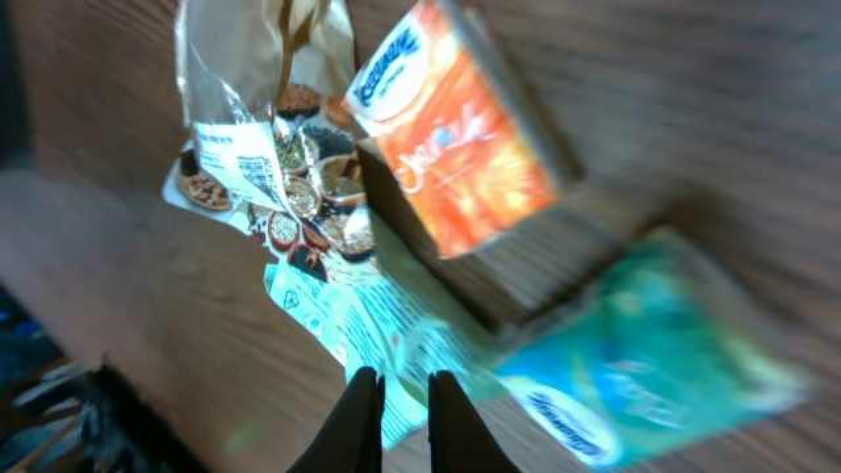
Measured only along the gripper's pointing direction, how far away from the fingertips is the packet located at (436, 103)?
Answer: about 2.6 in
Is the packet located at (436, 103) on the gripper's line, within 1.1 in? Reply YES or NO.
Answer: NO
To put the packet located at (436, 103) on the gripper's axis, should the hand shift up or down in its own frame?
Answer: up
